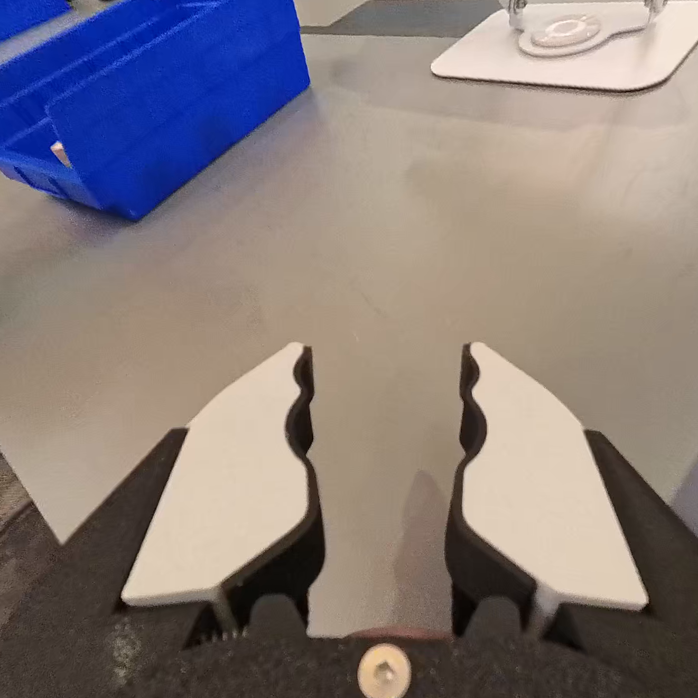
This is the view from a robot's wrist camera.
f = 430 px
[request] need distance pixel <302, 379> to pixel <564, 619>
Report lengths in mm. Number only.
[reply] 80
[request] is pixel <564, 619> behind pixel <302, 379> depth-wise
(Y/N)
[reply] N
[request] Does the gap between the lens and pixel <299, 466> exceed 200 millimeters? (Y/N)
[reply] N
